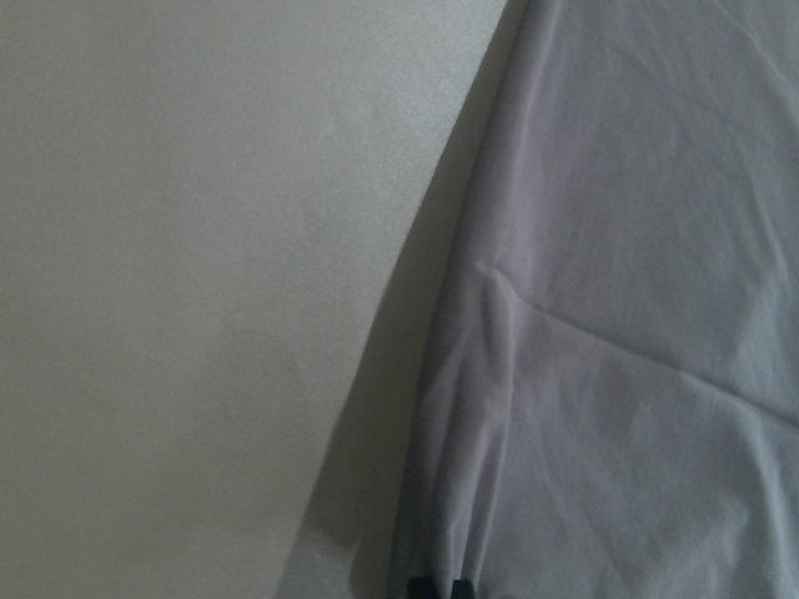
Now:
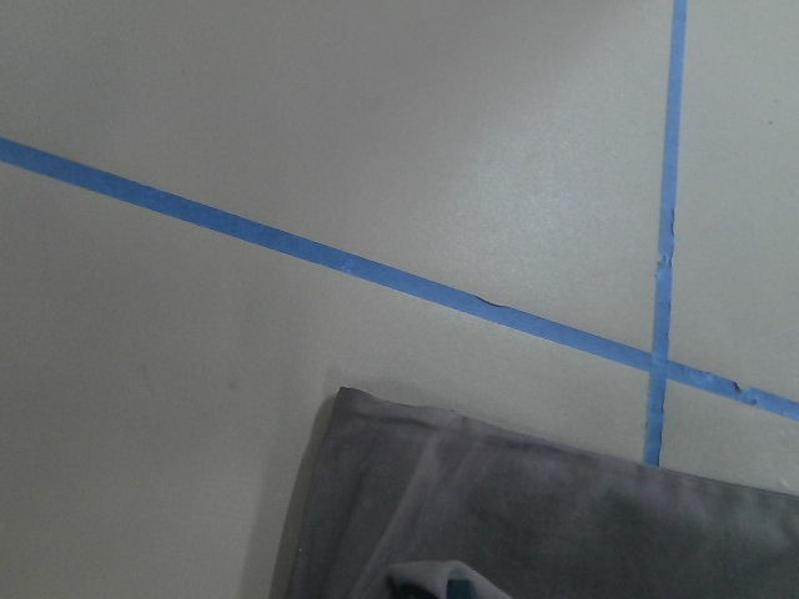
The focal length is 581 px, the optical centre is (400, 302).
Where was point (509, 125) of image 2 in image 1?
out of view
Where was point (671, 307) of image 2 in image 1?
out of view
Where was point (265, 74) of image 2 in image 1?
out of view
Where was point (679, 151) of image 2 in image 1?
out of view
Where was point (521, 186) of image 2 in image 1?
out of view
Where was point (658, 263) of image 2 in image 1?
out of view
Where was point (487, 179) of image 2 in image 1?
out of view
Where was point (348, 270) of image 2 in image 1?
out of view
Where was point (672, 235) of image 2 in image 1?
out of view
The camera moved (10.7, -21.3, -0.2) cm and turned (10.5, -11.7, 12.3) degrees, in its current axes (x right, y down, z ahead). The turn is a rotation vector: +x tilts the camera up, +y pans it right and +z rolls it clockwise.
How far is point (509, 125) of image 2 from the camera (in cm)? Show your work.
Match in image 1: out of view, so can't triangulate
Estimated depth ≈ 31.4 cm
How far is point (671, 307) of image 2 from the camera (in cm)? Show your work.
Match in image 1: out of view, so can't triangulate
Estimated depth ≈ 30.9 cm
